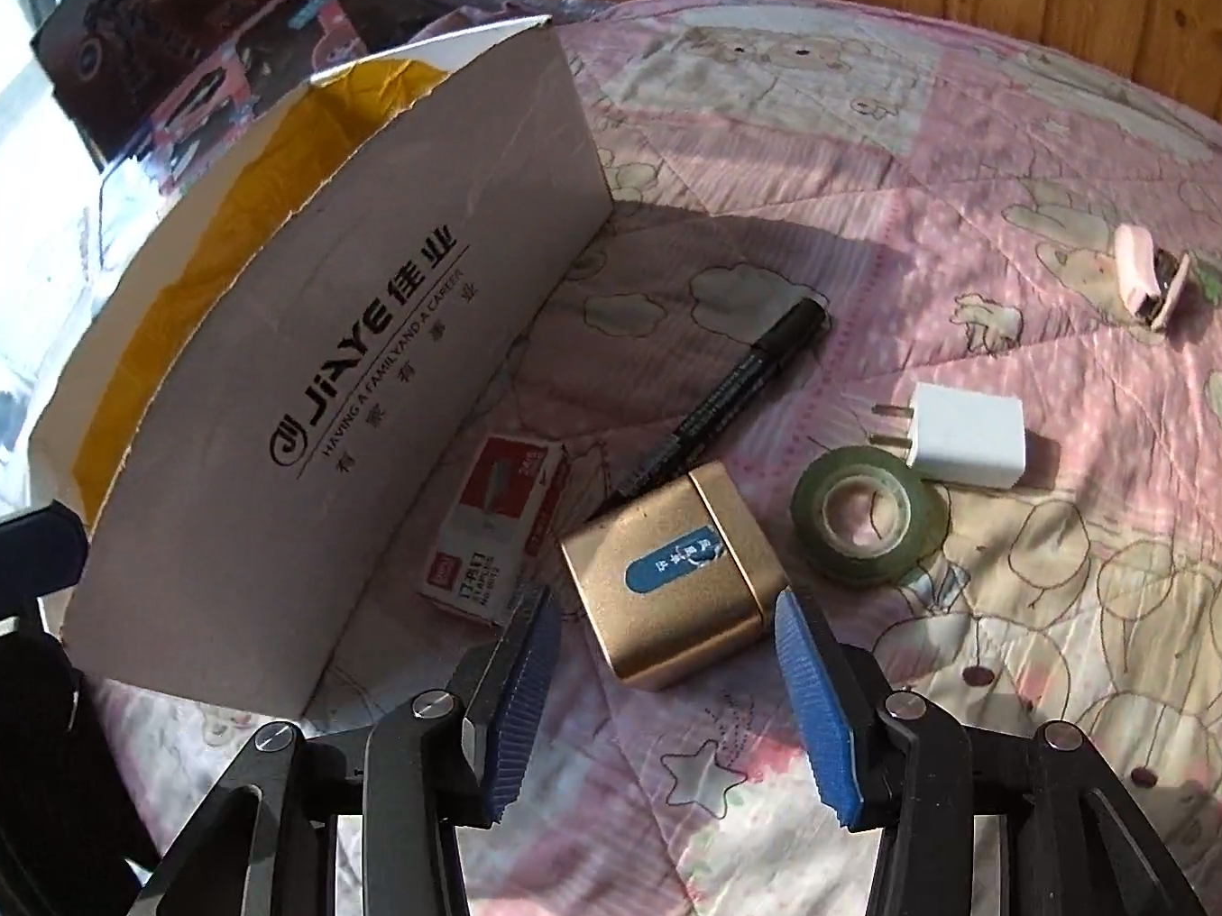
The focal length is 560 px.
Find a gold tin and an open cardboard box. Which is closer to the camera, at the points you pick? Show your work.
Gold tin: at (670, 570), depth: about 14.4 cm
Open cardboard box: at (354, 398), depth: about 17.8 cm
Depths: 14.4 < 17.8
Answer: gold tin
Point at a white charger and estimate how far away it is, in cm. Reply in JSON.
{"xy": [972, 435], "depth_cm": 17.2}
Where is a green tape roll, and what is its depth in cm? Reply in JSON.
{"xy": [868, 525], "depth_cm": 18.3}
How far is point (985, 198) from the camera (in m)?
0.246
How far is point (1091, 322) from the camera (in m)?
0.200
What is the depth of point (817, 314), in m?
0.218
